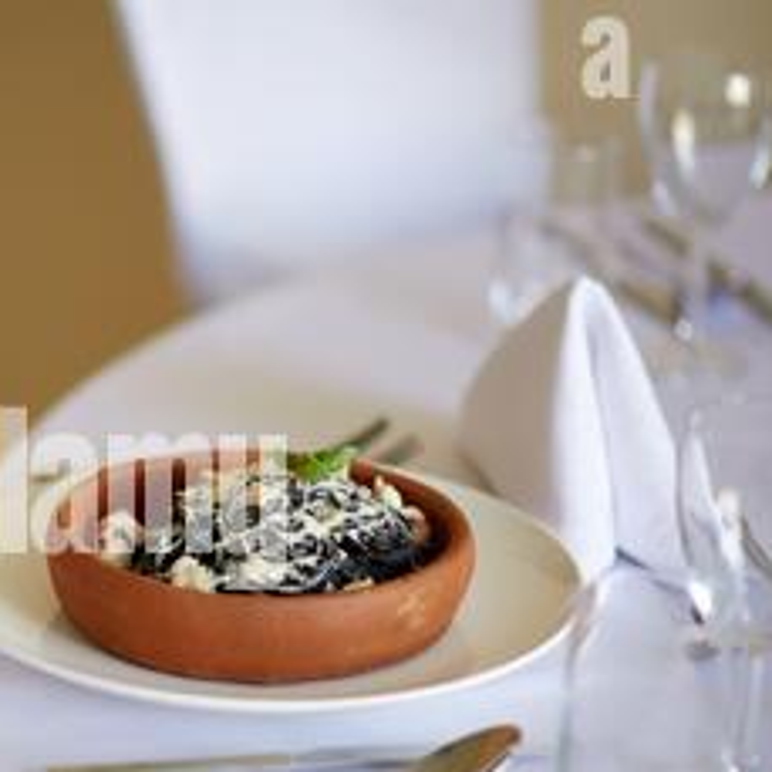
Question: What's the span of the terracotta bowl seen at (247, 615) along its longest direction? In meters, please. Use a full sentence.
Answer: The physical length of the terracotta bowl seen at (247, 615) comes to roughly 0.18 m.

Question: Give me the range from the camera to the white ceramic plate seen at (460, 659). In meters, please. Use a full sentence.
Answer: The distance between the lens and the white ceramic plate seen at (460, 659) is 1.41 m.

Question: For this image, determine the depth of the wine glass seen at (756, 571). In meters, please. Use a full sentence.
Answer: Seen from the camera, the wine glass seen at (756, 571) lies at a depth of 1.31 m.

